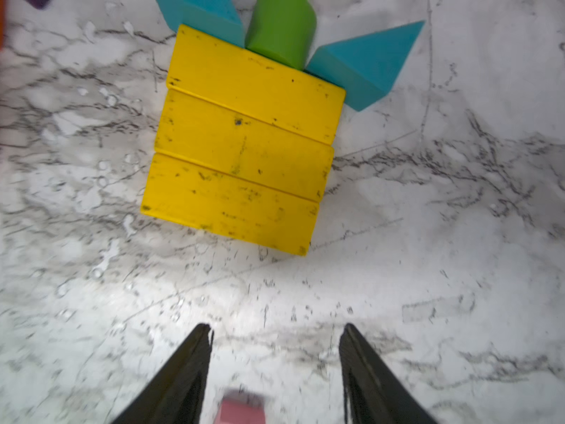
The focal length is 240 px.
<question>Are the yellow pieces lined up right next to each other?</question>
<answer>Yes, the yellow pieces sit side by side and touch along their long edges.</answer>
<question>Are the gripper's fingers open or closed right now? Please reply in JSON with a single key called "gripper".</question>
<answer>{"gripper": "open"}</answer>
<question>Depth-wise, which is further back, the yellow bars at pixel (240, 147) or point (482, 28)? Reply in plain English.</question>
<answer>Of the yellow bars at pixel (240, 147) and point (482, 28), the more distant from the viewpoint is point (482, 28).</answer>
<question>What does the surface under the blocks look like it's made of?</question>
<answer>It looks like white marble with grey veins, or something printed to resemble it.</answer>
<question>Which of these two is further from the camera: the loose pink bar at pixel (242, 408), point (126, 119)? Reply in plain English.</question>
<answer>Between point (126, 119) and the loose pink bar at pixel (242, 408), the one that lies farther from the camera is the loose pink bar at pixel (242, 408).</answer>
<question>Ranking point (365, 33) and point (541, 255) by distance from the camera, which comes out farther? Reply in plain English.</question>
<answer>Depth comparison of point (365, 33) and point (541, 255): the farther is point (541, 255).</answer>
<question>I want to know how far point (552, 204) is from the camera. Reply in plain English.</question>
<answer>The distance from the camera to point (552, 204) is 18.1 cm.</answer>
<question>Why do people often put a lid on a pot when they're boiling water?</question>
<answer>A lid traps heat and steam, so the water comes to a boil faster.</answer>
